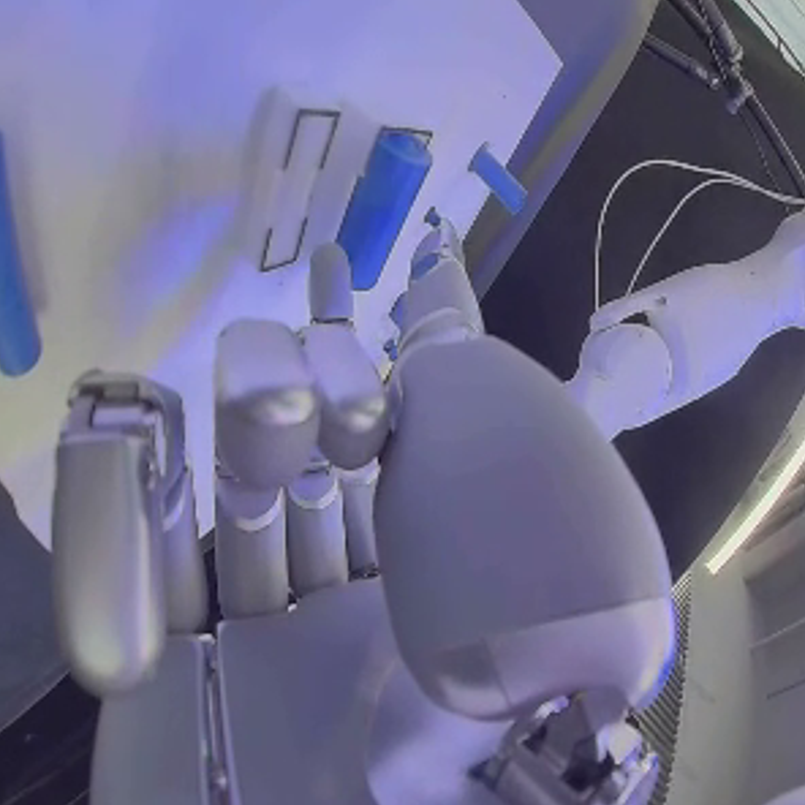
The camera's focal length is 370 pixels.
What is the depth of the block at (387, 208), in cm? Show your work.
Real span ≈ 2.3 cm
Opposite edges: (355, 194), (407, 217)
Span in the image = √((407 − 355)² + (217 − 194)²) = 57 px
Distance from the camera = focal length × real span ÷ span in the image = 370 × 2.3 ÷ 57 = 14.9 cm
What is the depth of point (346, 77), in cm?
11.7
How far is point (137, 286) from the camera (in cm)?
9.9
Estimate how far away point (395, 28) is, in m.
0.117
